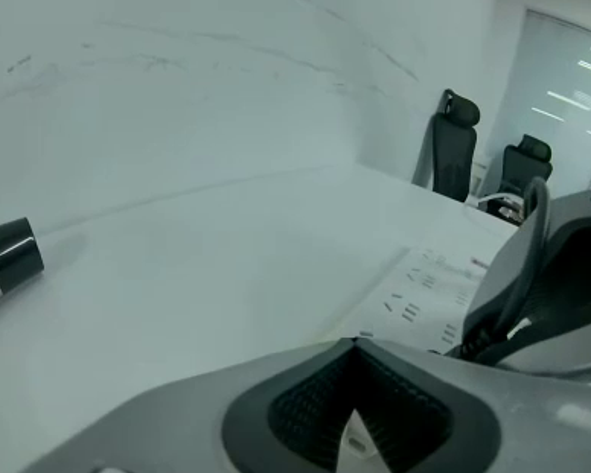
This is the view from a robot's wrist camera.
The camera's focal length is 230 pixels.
Work out how far the surface at 217,314 is from the camera's viewpoint.
a. 23.0 centimetres
b. 15.8 centimetres
-> b
Tell me which of the surface at 192,347 and the surface at 383,96 sits nearer to the lens.
a. the surface at 192,347
b. the surface at 383,96
-> a
camera to the surface at 285,67 distance pls
a. 63.0 centimetres
b. 33.0 centimetres
-> b
How far does the surface at 192,347 sit from the surface at 383,96?
a. 112.7 centimetres
b. 69.5 centimetres
-> b
Am I right that the surface at 434,79 is closer to the camera than the surface at 268,333, or not?
a. No
b. Yes
-> a
